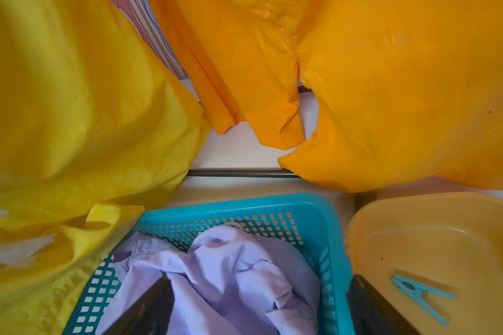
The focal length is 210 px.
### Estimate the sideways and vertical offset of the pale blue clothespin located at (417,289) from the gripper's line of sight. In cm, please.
17.2 to the right; 13.3 down

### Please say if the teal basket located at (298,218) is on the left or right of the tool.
right

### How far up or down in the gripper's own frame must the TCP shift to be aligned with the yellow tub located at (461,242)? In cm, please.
9.7 down

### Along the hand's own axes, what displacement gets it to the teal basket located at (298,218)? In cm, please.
4.2 to the right; 7.7 down; 13.8 forward

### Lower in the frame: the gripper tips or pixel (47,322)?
pixel (47,322)

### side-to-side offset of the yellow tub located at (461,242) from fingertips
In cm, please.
23.2 to the right

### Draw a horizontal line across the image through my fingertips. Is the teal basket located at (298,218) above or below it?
above

